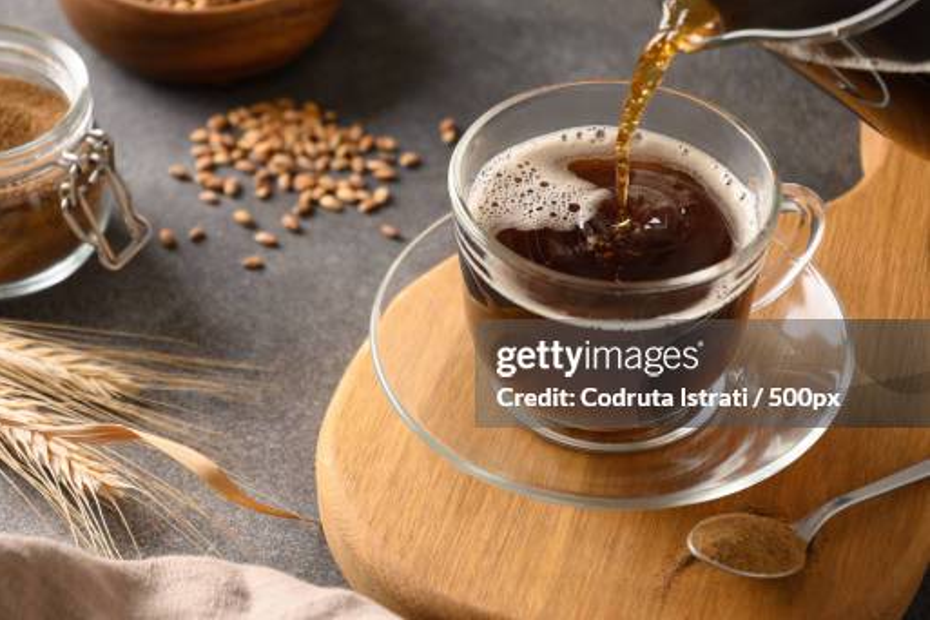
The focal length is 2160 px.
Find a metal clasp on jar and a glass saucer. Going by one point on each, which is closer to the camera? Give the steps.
Metal clasp on jar: at (82, 211), depth ≈ 72.9 cm
Glass saucer: at (570, 466), depth ≈ 62.1 cm
Depths: 62.1 < 72.9
Closer to the camera: glass saucer
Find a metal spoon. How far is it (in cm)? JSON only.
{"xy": [793, 532], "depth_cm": 60.6}
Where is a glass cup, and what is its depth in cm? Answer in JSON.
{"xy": [629, 300], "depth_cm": 56.4}
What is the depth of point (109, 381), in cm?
69.1
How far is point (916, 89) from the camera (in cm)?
58.0
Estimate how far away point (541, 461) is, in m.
0.623
